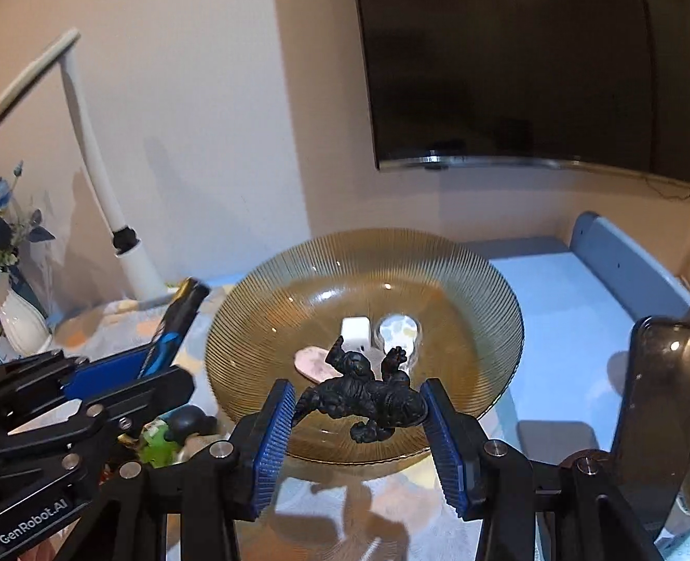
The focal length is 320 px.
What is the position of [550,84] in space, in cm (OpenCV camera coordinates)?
(21.5, -21.6, 24.2)

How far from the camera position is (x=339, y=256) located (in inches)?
14.55

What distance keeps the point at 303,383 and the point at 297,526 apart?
0.443 ft

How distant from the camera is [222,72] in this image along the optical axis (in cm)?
31.6

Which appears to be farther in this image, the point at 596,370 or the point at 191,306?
the point at 596,370

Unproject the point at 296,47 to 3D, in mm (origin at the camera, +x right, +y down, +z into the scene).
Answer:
(-60, -281, 307)

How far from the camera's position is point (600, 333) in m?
0.288

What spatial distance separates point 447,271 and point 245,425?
290 millimetres

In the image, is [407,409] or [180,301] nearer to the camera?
[407,409]

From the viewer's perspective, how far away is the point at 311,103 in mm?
351

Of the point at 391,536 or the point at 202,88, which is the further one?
the point at 202,88

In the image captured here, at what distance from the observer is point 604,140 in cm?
27.0

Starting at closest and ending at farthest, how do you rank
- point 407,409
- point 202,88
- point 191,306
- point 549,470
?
point 549,470 < point 407,409 < point 191,306 < point 202,88

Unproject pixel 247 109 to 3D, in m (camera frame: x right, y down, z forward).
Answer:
(-0.123, -0.217, 0.349)

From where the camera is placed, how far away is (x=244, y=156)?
385 mm

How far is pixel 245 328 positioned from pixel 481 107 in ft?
1.064

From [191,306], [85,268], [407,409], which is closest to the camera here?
[407,409]

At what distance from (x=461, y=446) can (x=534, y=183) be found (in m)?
0.473

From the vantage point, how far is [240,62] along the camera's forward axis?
31.1 centimetres

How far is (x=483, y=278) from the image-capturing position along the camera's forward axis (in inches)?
11.41

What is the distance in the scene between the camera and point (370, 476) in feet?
0.680

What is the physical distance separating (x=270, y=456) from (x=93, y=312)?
20.63 inches

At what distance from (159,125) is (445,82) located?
35.5 cm
